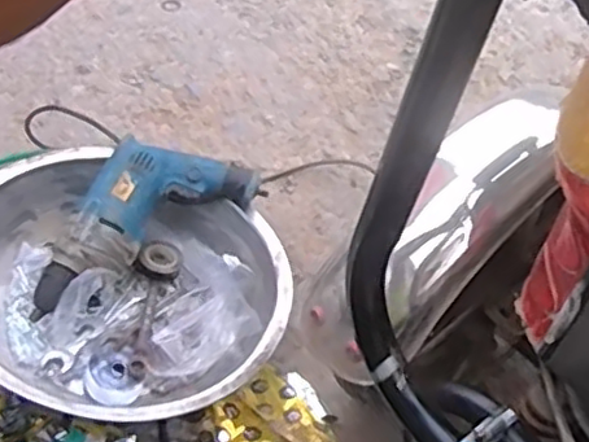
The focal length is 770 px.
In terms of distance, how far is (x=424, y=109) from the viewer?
39.4cm

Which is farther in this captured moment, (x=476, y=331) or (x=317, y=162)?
(x=317, y=162)

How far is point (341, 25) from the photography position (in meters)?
1.425

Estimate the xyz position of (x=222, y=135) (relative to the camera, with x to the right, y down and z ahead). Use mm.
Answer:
(-111, -132, 1183)

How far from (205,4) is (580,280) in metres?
1.037

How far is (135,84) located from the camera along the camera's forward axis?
1220 mm

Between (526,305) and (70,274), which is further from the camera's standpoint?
(70,274)

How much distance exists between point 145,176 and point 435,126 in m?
0.565

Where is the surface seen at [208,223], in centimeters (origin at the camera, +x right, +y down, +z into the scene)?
(-11.2, 0.3, 99.9)

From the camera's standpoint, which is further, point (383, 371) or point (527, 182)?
point (527, 182)

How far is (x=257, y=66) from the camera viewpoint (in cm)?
128.3

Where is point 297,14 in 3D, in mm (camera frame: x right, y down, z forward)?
(6, -379, 1417)

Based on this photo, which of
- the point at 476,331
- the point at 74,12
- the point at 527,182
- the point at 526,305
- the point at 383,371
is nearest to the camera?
the point at 383,371

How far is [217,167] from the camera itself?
3.103 feet

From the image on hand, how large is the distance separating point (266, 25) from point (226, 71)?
16.2 cm

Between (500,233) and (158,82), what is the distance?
2.437ft

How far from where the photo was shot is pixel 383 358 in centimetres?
51.5

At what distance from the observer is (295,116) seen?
123.0 centimetres

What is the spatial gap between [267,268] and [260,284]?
24mm

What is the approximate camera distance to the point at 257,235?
0.958 m

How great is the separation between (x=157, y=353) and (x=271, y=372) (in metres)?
0.134

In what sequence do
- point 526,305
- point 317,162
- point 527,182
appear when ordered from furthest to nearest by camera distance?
point 317,162 → point 527,182 → point 526,305

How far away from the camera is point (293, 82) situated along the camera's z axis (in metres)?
1.284
